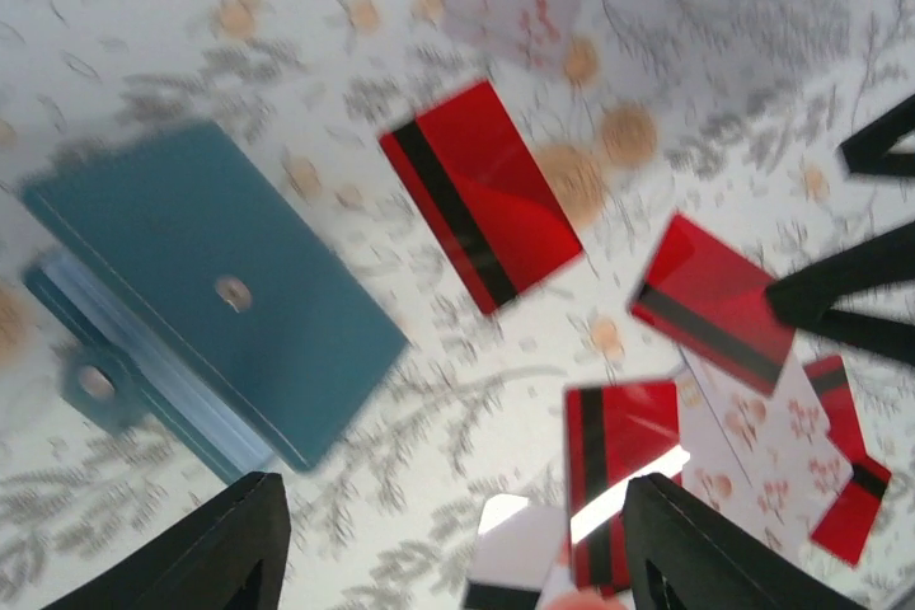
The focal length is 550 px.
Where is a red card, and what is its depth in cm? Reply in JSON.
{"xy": [459, 155], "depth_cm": 22.3}
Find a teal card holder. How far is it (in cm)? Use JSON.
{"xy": [242, 343], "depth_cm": 15.7}
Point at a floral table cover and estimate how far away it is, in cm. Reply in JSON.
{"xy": [47, 79], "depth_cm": 18.6}
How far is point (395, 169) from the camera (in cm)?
21.6
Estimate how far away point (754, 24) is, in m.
0.260
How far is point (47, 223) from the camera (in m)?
0.139
